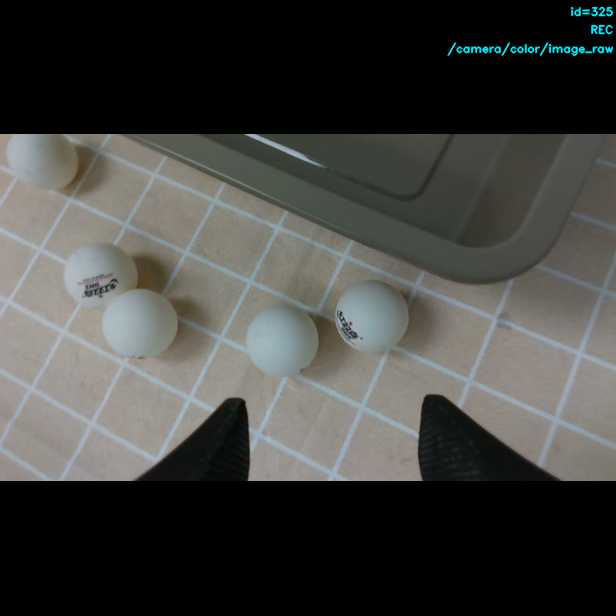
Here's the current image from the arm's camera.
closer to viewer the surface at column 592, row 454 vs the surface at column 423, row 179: the surface at column 592, row 454
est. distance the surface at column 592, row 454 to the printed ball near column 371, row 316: 5 inches
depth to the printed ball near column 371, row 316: 9 inches
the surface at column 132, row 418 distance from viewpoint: 10 inches
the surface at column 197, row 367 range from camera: 10 inches
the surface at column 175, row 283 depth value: 11 inches
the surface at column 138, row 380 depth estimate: 11 inches
